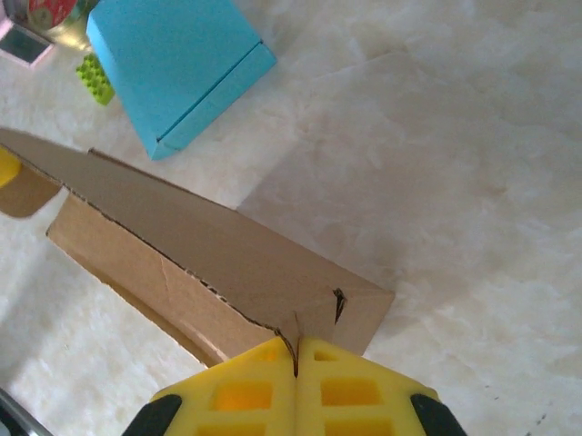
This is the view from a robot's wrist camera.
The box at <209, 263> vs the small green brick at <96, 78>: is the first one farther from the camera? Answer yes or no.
No.
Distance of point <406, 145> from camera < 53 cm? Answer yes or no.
Yes.
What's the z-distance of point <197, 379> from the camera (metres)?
Estimated at 0.069 m.
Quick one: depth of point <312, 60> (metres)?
Approximately 0.306 m.
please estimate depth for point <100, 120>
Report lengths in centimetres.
I'd estimate 40.7 cm.
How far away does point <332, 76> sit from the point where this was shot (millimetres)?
Estimated at 297 mm.
